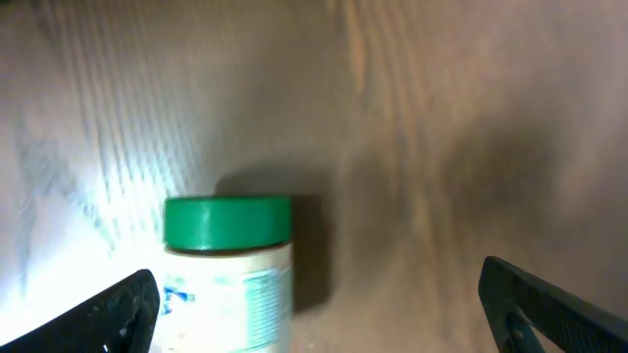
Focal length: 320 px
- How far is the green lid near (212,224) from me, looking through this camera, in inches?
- Measured from the camera, the green lid near (212,224) is 5.7 in away.
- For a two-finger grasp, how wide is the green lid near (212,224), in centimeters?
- The green lid near (212,224) has a width of 2.3 cm.
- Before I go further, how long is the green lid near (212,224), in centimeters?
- End to end, the green lid near (212,224) spans about 6.1 cm.
